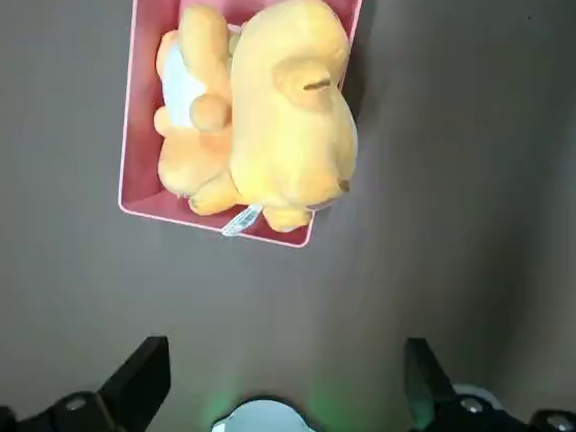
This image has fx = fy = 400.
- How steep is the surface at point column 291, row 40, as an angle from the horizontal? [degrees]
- 31 degrees
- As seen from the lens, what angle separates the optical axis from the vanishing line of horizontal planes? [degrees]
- 74 degrees
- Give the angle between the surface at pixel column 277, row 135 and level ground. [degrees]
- 32 degrees
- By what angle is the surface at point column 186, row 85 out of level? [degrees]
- 38 degrees
